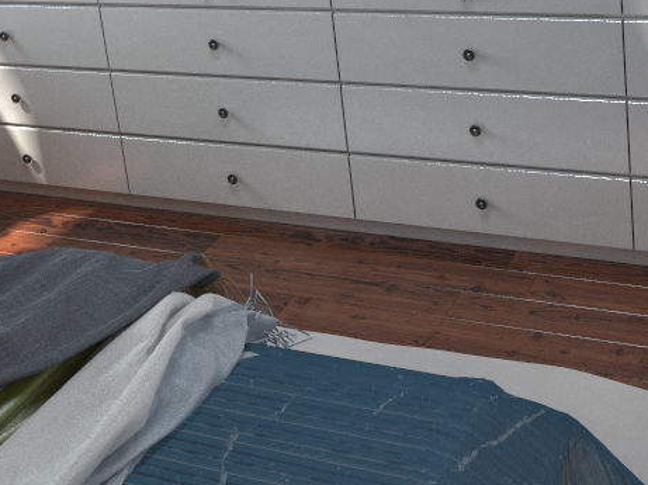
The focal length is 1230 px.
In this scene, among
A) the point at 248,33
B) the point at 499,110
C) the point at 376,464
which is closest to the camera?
the point at 376,464

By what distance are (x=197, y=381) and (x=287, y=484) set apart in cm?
31

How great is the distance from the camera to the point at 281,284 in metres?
3.41

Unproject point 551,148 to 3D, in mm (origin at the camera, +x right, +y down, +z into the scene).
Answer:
(588, -245, 3215)

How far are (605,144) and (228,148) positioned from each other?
43.9 inches

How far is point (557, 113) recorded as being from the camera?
10.4ft

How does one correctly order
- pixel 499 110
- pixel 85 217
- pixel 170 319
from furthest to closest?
pixel 85 217, pixel 499 110, pixel 170 319

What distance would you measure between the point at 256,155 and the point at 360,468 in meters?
1.59

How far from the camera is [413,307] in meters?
3.23

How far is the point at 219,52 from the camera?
3.51m

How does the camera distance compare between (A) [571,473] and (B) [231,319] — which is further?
(B) [231,319]

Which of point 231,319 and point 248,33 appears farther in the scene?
point 248,33

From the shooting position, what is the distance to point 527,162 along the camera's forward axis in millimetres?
3262

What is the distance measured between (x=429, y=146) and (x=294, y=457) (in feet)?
4.40

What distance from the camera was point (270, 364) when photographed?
98.1 inches

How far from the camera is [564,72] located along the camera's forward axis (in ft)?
10.2

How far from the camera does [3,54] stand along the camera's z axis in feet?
12.7

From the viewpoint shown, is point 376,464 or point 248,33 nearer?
point 376,464

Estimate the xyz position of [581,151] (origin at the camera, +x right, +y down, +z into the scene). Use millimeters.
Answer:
(656, -235, 3185)

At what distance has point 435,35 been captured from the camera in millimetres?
3204

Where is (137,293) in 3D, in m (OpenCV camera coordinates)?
(-0.38, 0.10, 2.56)

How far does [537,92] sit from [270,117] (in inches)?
31.2

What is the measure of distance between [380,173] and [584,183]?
1.87 feet
